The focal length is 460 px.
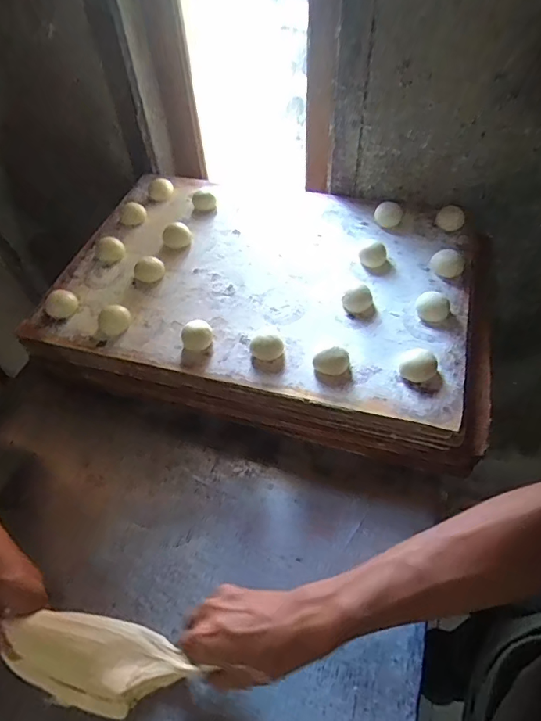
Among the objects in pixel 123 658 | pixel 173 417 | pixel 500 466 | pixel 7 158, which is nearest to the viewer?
pixel 123 658

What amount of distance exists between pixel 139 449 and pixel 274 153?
0.912 m

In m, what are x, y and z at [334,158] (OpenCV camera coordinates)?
(0.107, -0.341, 0.778)

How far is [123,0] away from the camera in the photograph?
735mm

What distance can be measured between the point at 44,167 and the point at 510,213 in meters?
0.983

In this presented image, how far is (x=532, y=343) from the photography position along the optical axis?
3.124 feet

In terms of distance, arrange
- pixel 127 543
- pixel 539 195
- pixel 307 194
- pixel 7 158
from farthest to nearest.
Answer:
pixel 7 158
pixel 307 194
pixel 539 195
pixel 127 543

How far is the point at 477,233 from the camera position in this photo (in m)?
0.847

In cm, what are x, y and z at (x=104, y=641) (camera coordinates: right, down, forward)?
(-16.5, 27.9, 45.9)

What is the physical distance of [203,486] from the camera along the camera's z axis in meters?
0.579

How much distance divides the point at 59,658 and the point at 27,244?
106.9 centimetres

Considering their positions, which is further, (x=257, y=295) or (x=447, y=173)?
(x=447, y=173)

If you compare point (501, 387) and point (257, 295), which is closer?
point (257, 295)

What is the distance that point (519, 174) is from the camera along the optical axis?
28.16 inches

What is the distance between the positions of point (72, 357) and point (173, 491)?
0.788ft

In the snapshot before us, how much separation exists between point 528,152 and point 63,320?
73.2cm

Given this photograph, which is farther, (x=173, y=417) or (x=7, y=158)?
(x=7, y=158)

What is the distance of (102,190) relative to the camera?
104.7cm

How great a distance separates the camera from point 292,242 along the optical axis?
743mm

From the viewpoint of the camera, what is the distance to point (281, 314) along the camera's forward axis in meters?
0.648

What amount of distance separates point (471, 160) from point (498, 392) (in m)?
0.619

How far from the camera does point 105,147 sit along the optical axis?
0.956 metres

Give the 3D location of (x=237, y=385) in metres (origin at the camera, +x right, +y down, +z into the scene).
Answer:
(-0.042, 0.031, 0.581)
